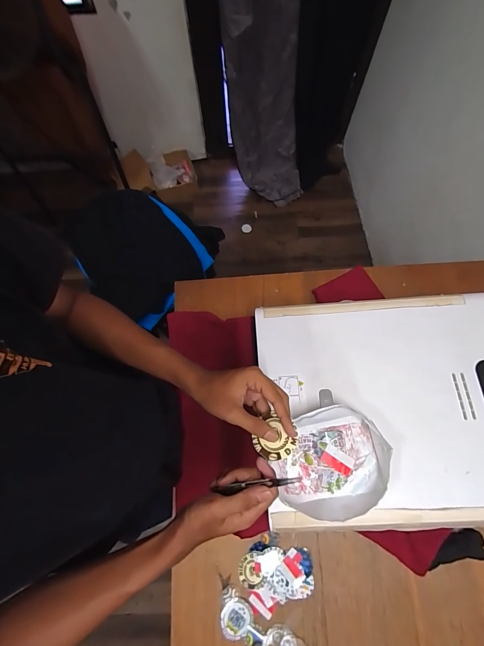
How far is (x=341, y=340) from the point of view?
591mm

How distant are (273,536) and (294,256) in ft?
4.666

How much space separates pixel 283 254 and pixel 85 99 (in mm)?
1168

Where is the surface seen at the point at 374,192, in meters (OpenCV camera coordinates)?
(0.819, -0.802, 1.838)

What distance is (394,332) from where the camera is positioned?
590 millimetres

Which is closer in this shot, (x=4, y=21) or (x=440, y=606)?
(x=440, y=606)

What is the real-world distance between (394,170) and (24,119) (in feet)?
6.049

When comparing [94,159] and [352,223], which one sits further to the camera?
[352,223]

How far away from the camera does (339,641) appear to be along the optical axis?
0.567 meters

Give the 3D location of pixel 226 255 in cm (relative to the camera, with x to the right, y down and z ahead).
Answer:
(-9.1, -40.1, 176.6)

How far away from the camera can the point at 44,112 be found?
1217 millimetres

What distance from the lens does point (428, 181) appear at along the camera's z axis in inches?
60.17

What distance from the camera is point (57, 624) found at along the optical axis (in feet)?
1.055

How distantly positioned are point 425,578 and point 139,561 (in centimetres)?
58.1

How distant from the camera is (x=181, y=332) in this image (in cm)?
74.5

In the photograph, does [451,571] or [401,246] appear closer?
[451,571]

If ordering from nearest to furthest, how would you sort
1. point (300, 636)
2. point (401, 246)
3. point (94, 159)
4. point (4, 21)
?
point (300, 636) < point (4, 21) < point (94, 159) < point (401, 246)

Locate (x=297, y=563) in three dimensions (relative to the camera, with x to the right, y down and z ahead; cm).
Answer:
(11.3, 49.1, 60.8)

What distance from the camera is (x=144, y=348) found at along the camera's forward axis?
1.386 feet

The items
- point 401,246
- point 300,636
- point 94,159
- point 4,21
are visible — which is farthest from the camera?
point 401,246

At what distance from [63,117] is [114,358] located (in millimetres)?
1351

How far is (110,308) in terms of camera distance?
44.4cm

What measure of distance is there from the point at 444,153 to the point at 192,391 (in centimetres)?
171.4
